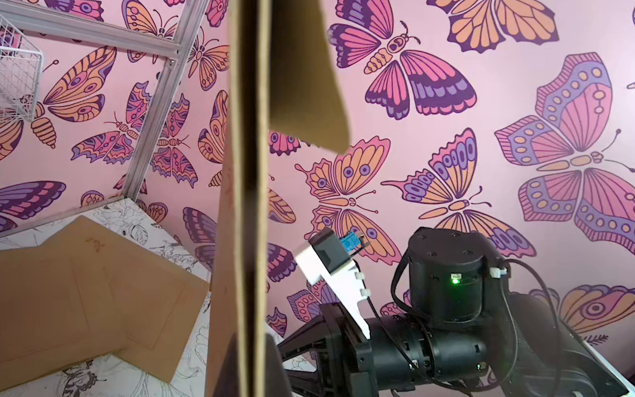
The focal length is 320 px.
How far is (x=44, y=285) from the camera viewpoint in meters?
0.50

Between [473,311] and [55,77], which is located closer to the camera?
[473,311]

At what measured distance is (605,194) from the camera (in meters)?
0.59

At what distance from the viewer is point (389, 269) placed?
0.70 metres

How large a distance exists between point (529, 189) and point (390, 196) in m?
0.21

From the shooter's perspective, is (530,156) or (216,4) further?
(216,4)

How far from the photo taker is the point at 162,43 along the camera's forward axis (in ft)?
2.04

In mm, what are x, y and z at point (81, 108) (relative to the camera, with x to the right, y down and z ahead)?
(-473, -167, 556)

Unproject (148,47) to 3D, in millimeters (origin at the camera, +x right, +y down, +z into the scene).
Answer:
(-354, -296, 599)

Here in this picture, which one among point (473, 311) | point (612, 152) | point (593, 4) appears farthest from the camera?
point (612, 152)

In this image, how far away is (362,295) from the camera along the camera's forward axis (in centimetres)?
33.4

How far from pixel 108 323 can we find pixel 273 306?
1.218ft

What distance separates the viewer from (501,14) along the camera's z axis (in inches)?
22.13

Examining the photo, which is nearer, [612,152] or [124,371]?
[124,371]

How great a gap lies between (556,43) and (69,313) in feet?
2.89

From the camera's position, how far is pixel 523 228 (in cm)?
62.7

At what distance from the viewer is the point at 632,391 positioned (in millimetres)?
337

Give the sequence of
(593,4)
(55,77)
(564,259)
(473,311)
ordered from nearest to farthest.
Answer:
(473,311) < (55,77) < (593,4) < (564,259)

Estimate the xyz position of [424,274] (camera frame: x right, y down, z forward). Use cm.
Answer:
(8.6, 5.9, 30.7)

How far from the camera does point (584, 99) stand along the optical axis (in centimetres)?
56.6

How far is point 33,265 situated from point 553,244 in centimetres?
89.7

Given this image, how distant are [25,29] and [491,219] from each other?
81.5 cm

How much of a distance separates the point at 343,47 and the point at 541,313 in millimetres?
490
